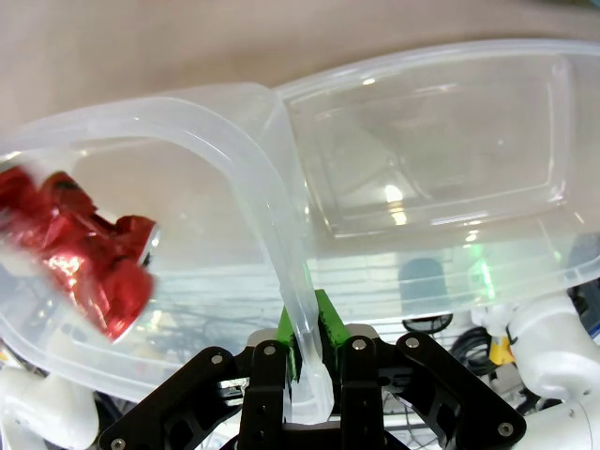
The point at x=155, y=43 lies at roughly 10.4 inches from the camera.
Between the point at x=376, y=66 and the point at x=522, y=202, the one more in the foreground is the point at x=376, y=66.
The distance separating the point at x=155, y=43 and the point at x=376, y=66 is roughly 8.0 inches.
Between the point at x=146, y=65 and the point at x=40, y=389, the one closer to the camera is the point at x=146, y=65.
